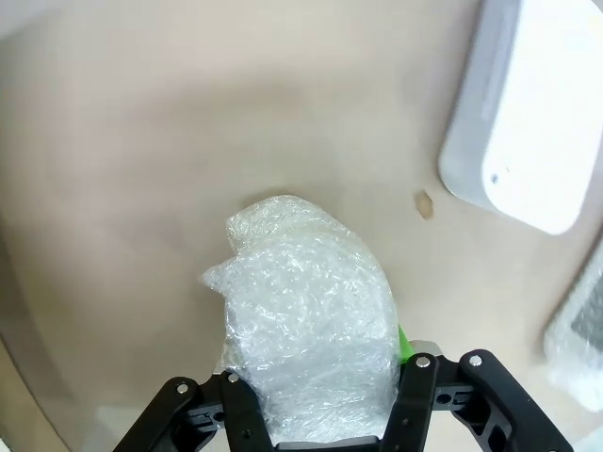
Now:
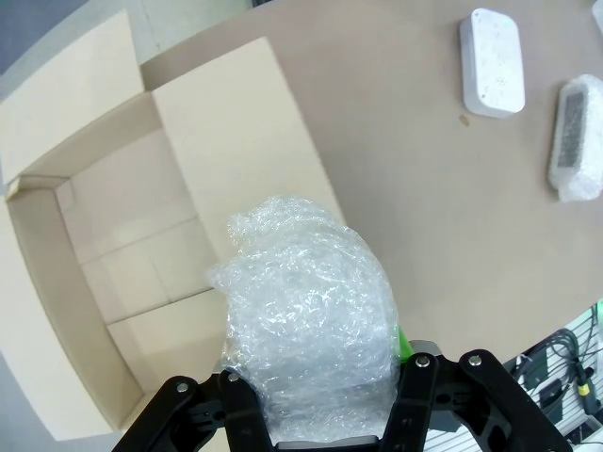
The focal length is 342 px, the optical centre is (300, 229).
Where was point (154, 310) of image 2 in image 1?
out of view
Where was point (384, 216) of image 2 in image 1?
[193, 353]
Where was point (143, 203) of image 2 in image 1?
out of view
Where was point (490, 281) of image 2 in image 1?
out of view
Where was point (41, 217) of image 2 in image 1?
out of view
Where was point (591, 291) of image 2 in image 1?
out of view
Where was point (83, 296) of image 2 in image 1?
out of view
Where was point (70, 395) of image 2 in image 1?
out of view
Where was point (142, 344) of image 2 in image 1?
out of view
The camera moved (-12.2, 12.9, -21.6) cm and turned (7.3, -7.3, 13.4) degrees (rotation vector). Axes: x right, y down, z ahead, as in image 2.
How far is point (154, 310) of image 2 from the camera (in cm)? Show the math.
Match in image 1: out of view, so can't triangulate
Depth by eye: about 42.7 cm
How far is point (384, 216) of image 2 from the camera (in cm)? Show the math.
Match in image 1: (193, 353)
Lens distortion: too large to triangulate
Depth by eye: about 40.6 cm
